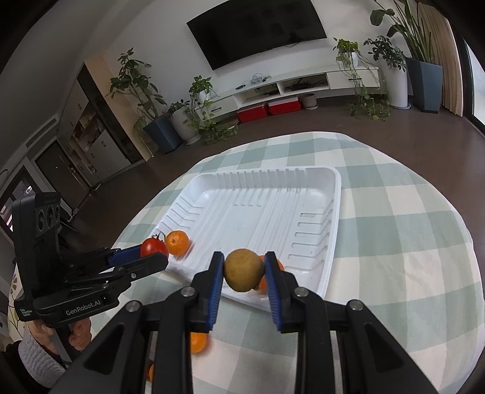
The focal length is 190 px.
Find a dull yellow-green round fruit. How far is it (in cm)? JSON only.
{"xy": [244, 270], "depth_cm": 10.0}
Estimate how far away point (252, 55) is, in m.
1.550
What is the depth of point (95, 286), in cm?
9.1
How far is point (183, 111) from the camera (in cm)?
201.7
